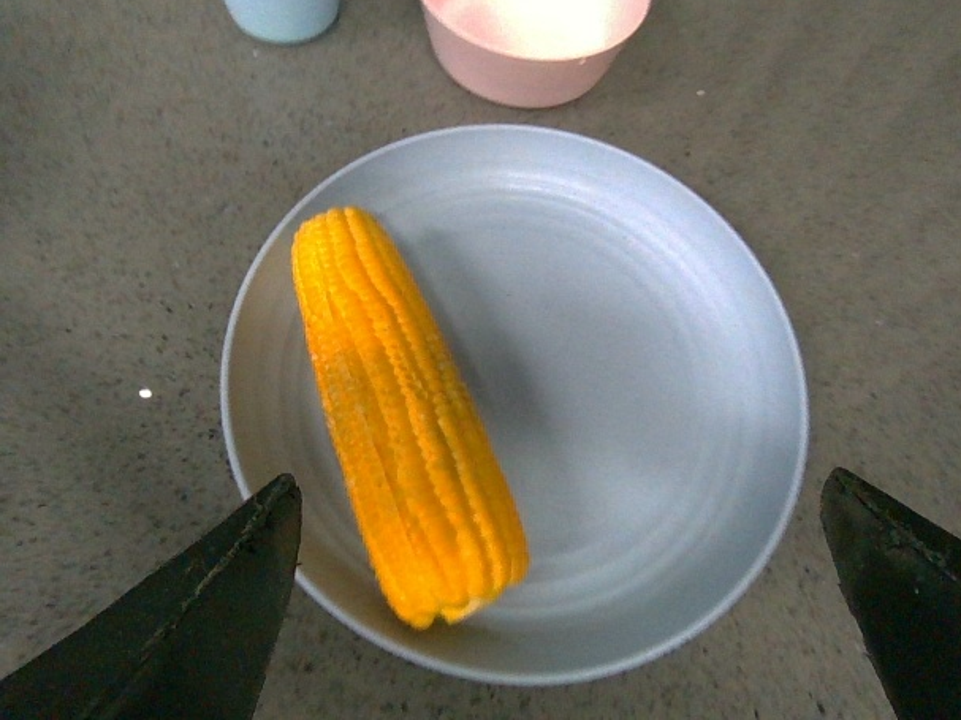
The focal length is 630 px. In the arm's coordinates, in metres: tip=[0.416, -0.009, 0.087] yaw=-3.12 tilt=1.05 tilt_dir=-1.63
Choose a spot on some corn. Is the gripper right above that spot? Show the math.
Corn: pixel (437, 521)
Where the gripper would land: (477, 589)
Gap right in the picture ~ -0.014 m
Gap up in the picture ~ 0.018 m
Picture right, in the arm's axes = (cos(yaw), sin(yaw)) = (cos(-3.12), sin(-3.12)) = (-1.000, -0.022)
Picture up, in the arm's axes = (-sin(yaw), cos(yaw)) = (0.022, -1.000)
Move = gap right * picture right + gap up * picture up = -0.014 * (-1.000, -0.022) + 0.018 * (0.022, -1.000) = (0.014, -0.018) m
Goal = tip + move = (0.416, -0.009) + (0.014, -0.018) = (0.430, -0.027) m
Distance to move = sqrt(0.014**2 + (-0.018)**2) = 0.023 m
Lined up (within 0.02 m)? 0.023 >= 0.02, so no
